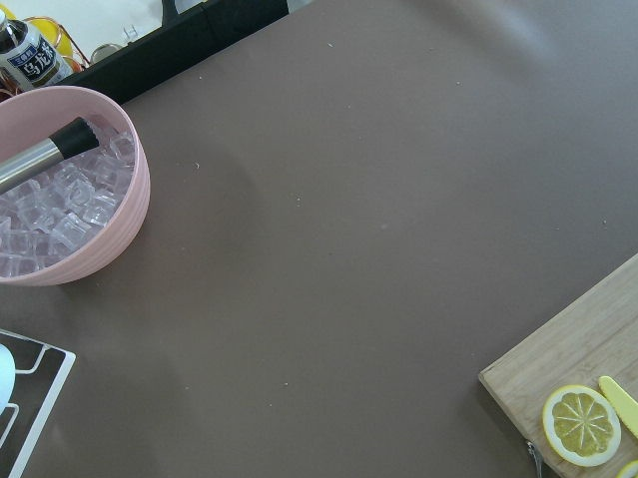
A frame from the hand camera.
Out of the spot at pixel column 583, row 33 and the spot at pixel column 141, row 459, the one further from the camera is the spot at pixel column 583, row 33.
From the lens, the spot at pixel column 127, row 311 is about 452 mm away.
In camera coordinates, the spot at pixel column 44, row 390 has a depth of 424 mm.
The camera is separated from the spot at pixel column 284, row 464 by 384 mm.
